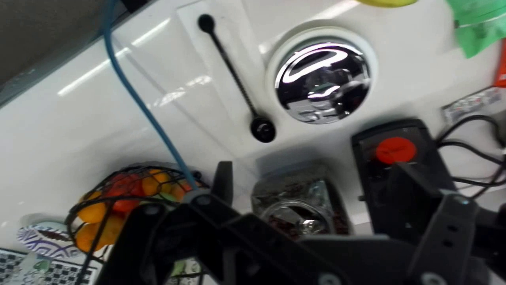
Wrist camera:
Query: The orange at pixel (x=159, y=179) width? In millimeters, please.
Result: Around 47 millimeters.
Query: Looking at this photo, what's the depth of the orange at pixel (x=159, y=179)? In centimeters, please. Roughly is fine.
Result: Around 51 centimeters.
